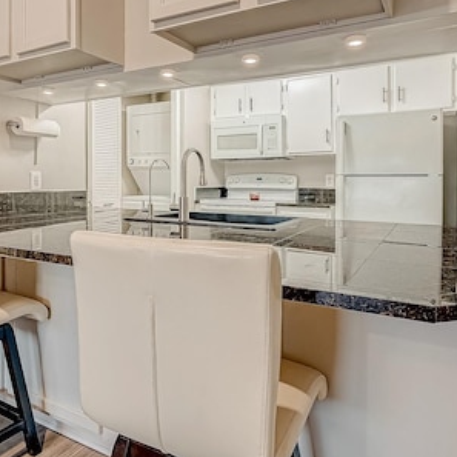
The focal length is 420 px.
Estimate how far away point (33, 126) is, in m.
2.63
